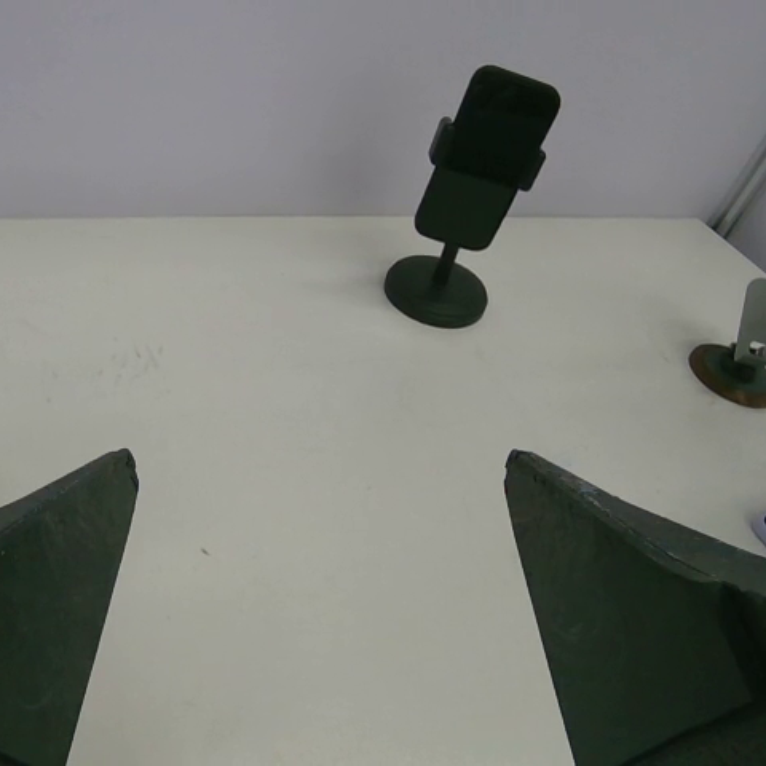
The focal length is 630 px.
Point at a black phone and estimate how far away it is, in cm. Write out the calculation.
Location: (487, 155)
Edge pixels: (455, 245), (516, 73)
Apparent size = √((516 − 455)² + (245 − 73)²) = 182 px
Physical size ≈ 15.2 cm
Distance = focal length × physical size / apparent size = 630 × 15.2 / 182 = 52.6 cm
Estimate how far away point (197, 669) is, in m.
0.37
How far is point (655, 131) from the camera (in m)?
0.81
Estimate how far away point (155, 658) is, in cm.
37.5
